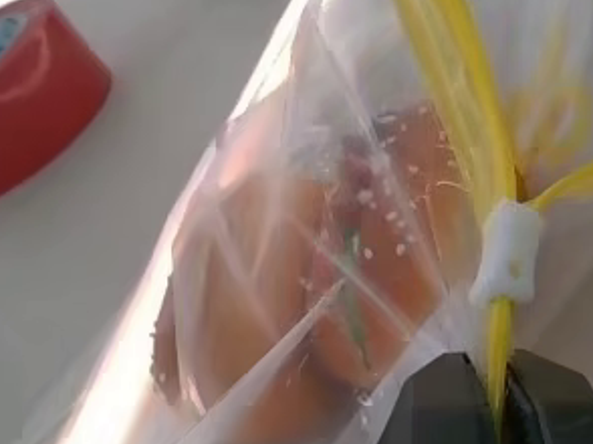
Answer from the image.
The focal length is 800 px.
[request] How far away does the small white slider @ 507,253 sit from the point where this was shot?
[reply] 3.6 in
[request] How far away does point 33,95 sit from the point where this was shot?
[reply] 16.8 in
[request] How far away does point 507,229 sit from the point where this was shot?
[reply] 3.6 in
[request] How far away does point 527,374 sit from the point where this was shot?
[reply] 3.2 in
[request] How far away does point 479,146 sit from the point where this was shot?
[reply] 4.2 in
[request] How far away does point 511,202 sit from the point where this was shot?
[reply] 3.7 in
